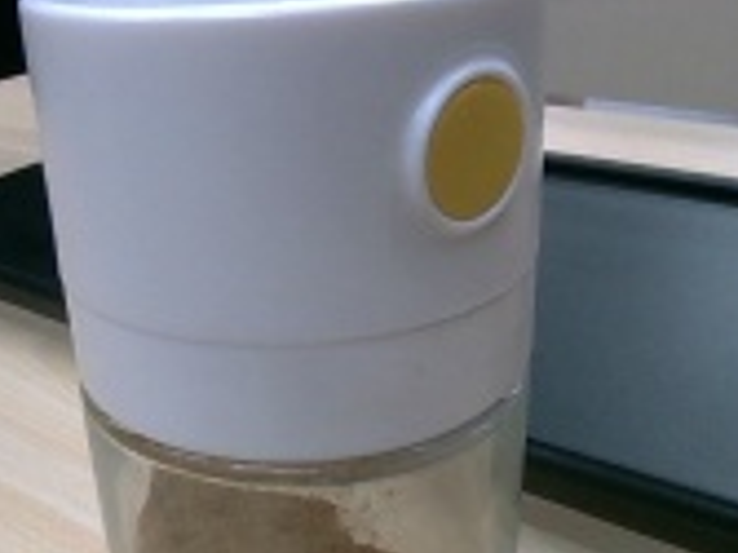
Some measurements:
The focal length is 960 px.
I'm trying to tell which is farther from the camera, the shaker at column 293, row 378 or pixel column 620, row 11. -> Pixel column 620, row 11, I'd say.
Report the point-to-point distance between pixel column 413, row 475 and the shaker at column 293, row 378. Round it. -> 2 centimetres or so.
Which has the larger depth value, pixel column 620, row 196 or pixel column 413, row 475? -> The more distant is pixel column 620, row 196.
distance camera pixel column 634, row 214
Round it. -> Roughly 39 centimetres.
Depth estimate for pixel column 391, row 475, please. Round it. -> Depth: 12 centimetres.
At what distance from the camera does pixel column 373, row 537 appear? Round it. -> It's roughly 13 centimetres from the lens.
